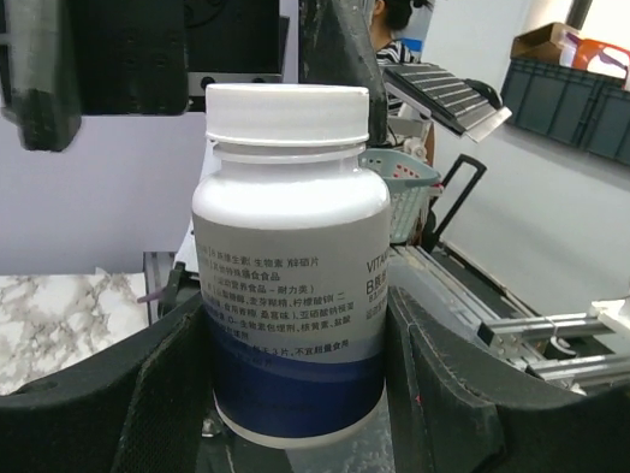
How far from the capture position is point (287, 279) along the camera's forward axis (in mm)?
103

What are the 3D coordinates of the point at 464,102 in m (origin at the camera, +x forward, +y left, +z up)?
(0.755, -0.242, 0.215)

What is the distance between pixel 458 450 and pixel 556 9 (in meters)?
3.102

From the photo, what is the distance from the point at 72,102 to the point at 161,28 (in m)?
0.061

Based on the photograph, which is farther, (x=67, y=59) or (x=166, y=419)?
(x=67, y=59)

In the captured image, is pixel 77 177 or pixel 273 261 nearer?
pixel 273 261

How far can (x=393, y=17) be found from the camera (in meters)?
1.584

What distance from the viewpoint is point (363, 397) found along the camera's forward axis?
0.122m

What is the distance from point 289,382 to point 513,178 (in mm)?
2801

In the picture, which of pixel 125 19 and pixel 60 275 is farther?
pixel 60 275

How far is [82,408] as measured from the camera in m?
0.063

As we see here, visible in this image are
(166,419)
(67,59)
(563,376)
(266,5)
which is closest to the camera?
(166,419)

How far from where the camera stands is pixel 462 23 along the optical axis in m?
2.880

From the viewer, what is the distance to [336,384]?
11.4 cm

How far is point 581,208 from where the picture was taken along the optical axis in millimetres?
2318

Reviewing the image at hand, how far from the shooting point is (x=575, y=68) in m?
2.393

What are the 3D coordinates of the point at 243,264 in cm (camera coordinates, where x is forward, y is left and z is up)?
(10.4, 1.6, -0.6)

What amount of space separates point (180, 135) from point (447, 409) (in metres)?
0.740

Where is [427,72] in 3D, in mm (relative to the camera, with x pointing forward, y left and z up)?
(774, -186, 270)

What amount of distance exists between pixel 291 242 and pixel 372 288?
25mm

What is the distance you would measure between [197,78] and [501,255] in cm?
279.6

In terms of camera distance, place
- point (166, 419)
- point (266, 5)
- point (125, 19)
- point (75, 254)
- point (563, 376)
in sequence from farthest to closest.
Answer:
1. point (75, 254)
2. point (563, 376)
3. point (266, 5)
4. point (125, 19)
5. point (166, 419)

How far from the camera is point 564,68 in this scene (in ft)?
7.810
